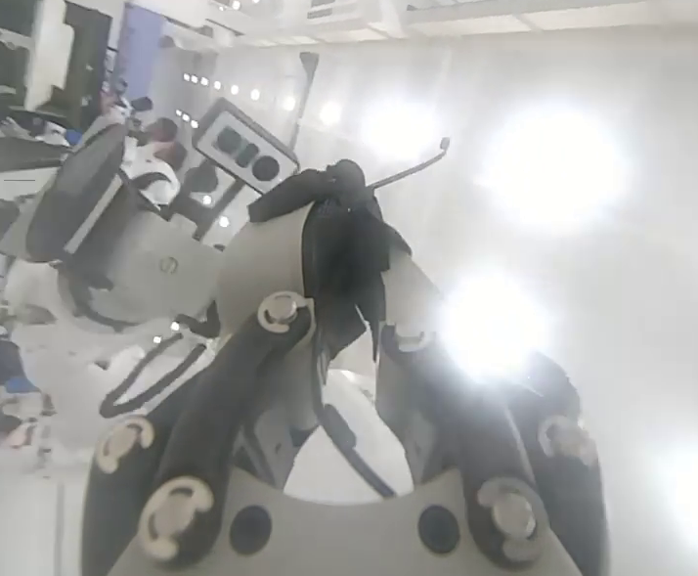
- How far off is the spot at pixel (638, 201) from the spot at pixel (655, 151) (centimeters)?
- 26.3 cm.
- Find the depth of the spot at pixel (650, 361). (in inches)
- 82.5 in.
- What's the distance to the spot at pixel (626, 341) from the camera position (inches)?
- 86.8 in.
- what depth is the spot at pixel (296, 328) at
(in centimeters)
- 10.1 cm.
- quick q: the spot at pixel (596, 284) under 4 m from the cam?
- Yes.
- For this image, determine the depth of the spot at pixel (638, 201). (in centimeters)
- 211.8 cm.
